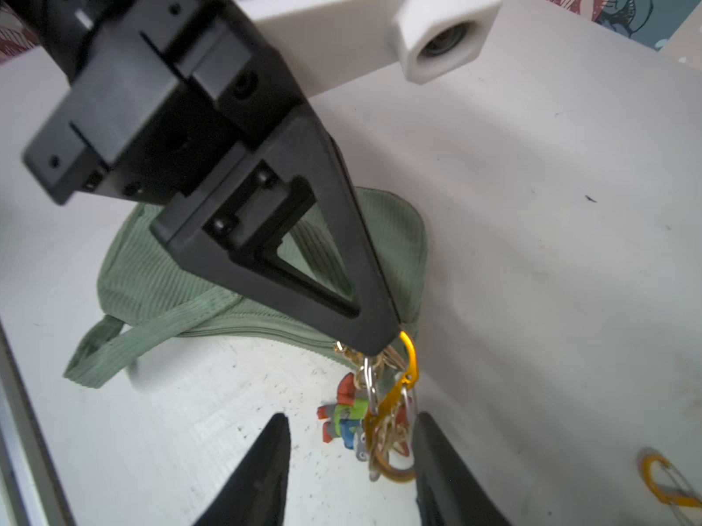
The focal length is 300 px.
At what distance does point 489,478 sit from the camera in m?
0.197

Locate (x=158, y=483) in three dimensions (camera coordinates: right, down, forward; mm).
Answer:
(-132, 141, 202)

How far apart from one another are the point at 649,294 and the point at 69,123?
0.358m

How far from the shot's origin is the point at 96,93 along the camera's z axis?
7.1 cm

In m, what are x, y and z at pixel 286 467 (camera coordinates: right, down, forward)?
(-0.020, 0.059, 0.093)

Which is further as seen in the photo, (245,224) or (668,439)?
(668,439)

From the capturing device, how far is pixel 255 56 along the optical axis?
71mm

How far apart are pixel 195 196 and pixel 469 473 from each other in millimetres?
105

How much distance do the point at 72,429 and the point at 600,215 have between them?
46.2 centimetres

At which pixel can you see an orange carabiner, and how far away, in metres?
[406, 378], 0.116 metres

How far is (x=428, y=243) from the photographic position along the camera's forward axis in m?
0.263

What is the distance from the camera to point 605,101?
0.322 meters

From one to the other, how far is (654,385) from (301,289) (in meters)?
0.272

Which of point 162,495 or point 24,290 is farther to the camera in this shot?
point 24,290

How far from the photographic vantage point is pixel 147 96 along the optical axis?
6.9cm

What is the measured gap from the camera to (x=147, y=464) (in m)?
0.207

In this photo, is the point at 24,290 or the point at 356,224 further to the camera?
the point at 24,290

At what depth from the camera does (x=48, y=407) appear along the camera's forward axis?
224 mm
